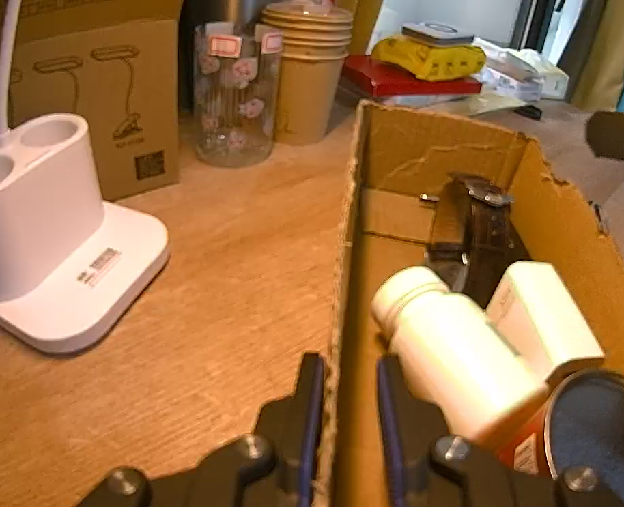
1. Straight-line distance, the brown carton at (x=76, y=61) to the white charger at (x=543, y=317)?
Around 27.3 centimeters
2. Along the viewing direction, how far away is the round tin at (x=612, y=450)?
Around 8.4 centimeters
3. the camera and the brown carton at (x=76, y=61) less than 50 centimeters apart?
Yes
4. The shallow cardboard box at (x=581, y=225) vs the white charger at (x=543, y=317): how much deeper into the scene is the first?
Around 3.7 centimeters
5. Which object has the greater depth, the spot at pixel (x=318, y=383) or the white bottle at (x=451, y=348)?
The white bottle at (x=451, y=348)
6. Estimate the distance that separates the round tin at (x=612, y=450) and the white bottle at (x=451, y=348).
Around 6.5 centimeters
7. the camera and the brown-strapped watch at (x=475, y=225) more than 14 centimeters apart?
Yes
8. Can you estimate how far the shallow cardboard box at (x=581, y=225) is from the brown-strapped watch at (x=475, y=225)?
Around 6.4 centimeters
